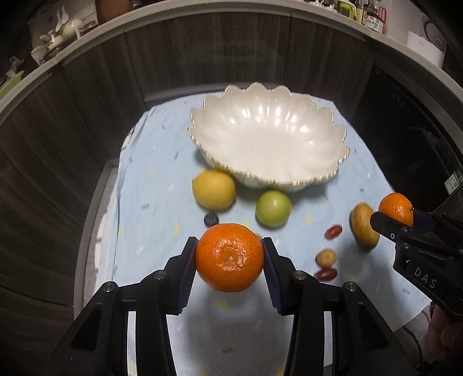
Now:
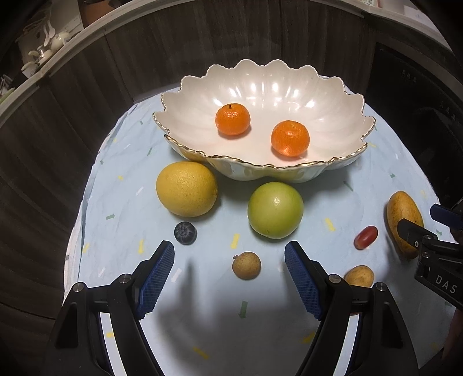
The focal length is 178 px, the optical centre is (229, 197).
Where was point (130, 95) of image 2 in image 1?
[141, 91]
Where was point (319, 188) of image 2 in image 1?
[303, 195]
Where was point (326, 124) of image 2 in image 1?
[314, 147]
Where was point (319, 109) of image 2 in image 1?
[310, 133]
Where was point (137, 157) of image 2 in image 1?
[165, 159]
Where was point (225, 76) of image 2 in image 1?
[239, 98]
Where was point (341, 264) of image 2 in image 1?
[314, 247]
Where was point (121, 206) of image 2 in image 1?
[155, 198]
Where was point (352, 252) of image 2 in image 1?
[322, 240]
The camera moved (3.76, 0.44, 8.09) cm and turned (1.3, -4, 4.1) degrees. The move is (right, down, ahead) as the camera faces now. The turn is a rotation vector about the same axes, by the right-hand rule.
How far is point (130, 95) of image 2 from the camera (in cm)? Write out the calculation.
Match in image 1: (141, 91)
Lens distortion: too large to triangulate
Estimated depth ≈ 53.3 cm
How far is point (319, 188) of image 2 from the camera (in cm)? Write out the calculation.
Match in image 1: (303, 195)
Lens distortion: too large to triangulate
Estimated depth ≈ 18.0 cm
